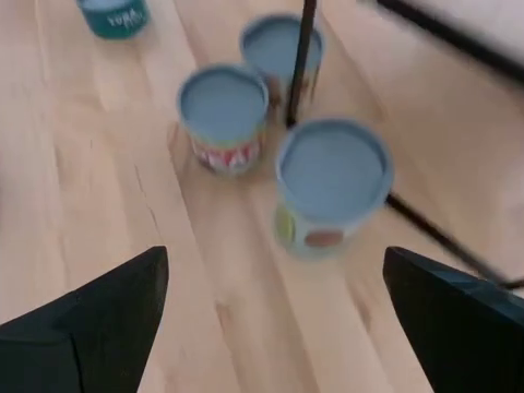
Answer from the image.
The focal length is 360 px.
Query: How wide must the gripper open to fit around the can at <334, 168> (inches)?
Result: Approx. 2.3 inches
Query: At what distance from the camera does the can at <334, 168> appear (inches)?
Result: Approx. 7.9 inches
